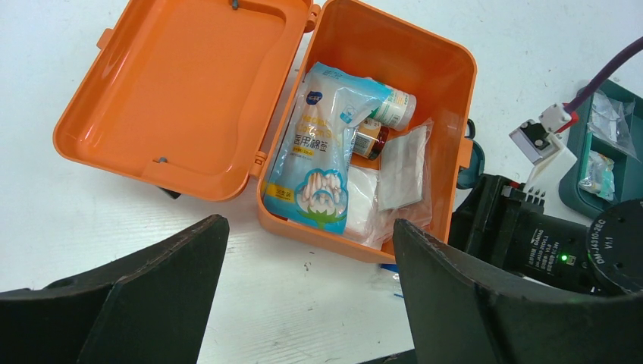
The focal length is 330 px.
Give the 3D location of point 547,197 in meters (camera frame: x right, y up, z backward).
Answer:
(0.316, -0.016, -0.449)

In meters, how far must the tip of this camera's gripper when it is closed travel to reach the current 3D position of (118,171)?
0.184

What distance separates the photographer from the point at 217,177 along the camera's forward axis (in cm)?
25.7

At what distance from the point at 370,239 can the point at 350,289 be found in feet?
0.197

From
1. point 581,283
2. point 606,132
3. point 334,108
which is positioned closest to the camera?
point 581,283

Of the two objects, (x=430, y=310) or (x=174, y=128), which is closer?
(x=430, y=310)

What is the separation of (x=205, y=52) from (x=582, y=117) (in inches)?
20.36

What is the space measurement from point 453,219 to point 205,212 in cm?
24.9

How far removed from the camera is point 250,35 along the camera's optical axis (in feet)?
1.001

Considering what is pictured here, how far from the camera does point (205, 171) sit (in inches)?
10.42

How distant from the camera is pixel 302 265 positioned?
14.04 inches

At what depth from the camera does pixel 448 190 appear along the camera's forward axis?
0.283 m

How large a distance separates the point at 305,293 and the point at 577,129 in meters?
0.452

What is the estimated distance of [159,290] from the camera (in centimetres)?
8.9

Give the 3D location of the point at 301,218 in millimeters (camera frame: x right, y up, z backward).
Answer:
(-19, -34, -344)

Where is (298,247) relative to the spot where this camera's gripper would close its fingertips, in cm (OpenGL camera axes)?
(-1.8, -5.0, -21.1)

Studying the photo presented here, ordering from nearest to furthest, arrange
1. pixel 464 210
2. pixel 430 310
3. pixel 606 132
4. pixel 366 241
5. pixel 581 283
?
pixel 430 310 < pixel 581 283 < pixel 464 210 < pixel 366 241 < pixel 606 132

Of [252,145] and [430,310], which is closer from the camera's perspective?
[430,310]

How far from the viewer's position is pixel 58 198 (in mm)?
321

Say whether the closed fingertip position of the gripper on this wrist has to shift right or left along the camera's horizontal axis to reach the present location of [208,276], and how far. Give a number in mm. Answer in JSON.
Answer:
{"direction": "left", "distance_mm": 38}

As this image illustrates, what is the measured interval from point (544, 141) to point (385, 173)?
0.511 feet

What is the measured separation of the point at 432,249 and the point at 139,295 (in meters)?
0.083

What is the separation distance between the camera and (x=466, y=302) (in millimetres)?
74

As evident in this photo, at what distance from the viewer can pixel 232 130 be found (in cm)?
27.3

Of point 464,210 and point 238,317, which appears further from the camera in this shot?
point 238,317

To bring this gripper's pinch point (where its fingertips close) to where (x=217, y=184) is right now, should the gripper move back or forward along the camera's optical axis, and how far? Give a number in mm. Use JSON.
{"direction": "forward", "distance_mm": 104}

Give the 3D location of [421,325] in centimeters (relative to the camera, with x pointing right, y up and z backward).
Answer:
(3.3, -4.6, -10.7)
